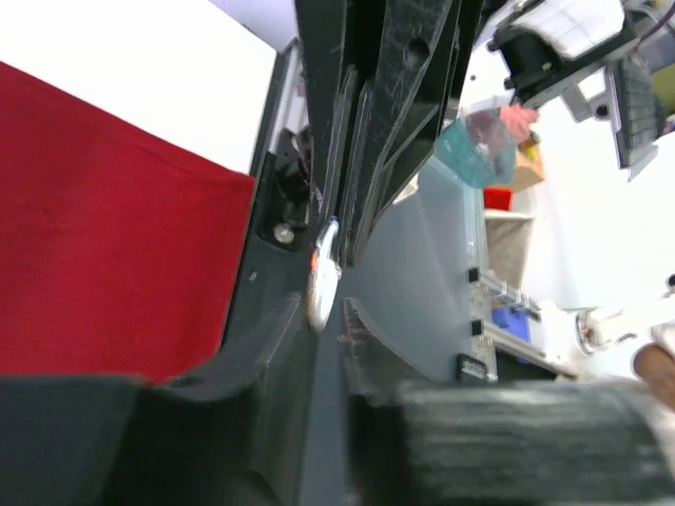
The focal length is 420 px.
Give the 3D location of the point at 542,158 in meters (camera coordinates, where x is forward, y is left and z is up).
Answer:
(2.482, -1.250, 0.597)

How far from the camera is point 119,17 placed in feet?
1.72

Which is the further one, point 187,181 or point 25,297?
point 187,181

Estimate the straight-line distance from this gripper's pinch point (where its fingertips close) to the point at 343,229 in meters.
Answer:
0.03

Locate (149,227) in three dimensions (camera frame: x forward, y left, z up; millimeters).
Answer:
(465, 209, 34)

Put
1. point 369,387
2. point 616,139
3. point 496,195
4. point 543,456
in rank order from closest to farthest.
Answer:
point 543,456
point 369,387
point 616,139
point 496,195

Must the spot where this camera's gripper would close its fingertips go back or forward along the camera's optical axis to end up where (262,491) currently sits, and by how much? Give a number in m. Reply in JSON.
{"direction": "back", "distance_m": 0.067}

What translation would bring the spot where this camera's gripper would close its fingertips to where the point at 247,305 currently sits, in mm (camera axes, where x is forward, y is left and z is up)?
(369, 105, -42)

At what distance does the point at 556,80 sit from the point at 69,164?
52.0 centimetres

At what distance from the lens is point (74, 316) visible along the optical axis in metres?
0.39

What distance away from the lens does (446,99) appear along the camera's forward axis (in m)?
0.18

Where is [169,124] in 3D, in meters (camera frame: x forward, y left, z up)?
(0.524, 0.211, 0.169)

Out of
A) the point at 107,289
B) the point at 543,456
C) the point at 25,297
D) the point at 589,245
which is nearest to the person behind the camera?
the point at 543,456

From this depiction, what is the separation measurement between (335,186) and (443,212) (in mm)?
783

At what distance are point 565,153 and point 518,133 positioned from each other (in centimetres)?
128.3

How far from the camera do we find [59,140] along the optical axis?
431 mm

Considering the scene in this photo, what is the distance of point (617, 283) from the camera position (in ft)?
6.41

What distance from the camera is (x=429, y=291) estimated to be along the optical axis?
0.78 metres

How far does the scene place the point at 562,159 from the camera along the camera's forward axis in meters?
2.38

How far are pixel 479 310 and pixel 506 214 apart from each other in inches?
18.76

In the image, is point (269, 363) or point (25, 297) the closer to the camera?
point (269, 363)

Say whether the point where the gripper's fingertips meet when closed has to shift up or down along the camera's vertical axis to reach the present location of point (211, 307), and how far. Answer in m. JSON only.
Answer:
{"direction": "down", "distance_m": 0.041}

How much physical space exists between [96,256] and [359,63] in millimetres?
376

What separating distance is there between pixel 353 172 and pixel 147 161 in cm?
41.3

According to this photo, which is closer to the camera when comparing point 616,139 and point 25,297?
point 25,297

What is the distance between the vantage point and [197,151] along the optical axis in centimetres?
54.1

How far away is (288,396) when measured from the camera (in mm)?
117
